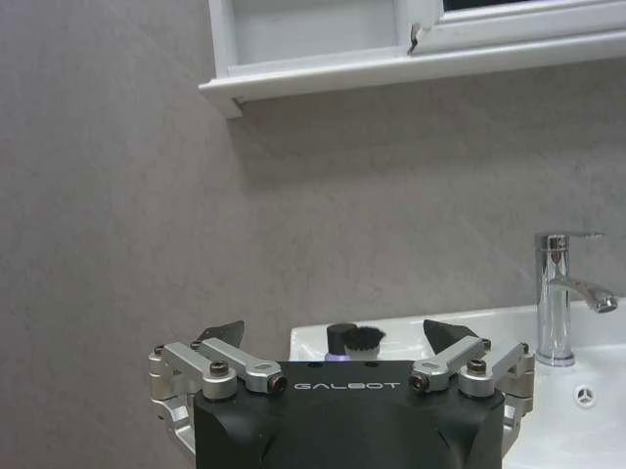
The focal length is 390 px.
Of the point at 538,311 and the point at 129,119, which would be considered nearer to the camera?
the point at 538,311

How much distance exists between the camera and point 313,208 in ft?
2.125

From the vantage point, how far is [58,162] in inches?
26.20

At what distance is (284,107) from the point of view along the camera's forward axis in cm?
64.5

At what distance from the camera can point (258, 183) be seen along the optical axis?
0.651m

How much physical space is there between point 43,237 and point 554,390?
2.757ft

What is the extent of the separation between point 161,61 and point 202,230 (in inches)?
11.77

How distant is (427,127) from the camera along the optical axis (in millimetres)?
633

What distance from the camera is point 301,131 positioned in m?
0.645

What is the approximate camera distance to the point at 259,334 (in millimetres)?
658

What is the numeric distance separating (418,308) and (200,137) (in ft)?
1.540

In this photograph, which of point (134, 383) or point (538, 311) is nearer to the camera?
point (538, 311)

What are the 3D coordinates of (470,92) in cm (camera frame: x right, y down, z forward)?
(25.6, -24.2, 62.8)

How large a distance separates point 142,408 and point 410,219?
0.572 metres

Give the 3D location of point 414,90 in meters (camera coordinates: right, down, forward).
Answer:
(0.164, -0.246, 0.633)

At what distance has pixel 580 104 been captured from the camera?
619 millimetres

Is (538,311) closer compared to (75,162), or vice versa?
(538,311)

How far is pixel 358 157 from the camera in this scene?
25.24 inches

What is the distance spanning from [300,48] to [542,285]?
0.534 m

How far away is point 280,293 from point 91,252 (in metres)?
0.339

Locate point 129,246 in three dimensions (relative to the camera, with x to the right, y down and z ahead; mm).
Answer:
(-322, 13, 664)
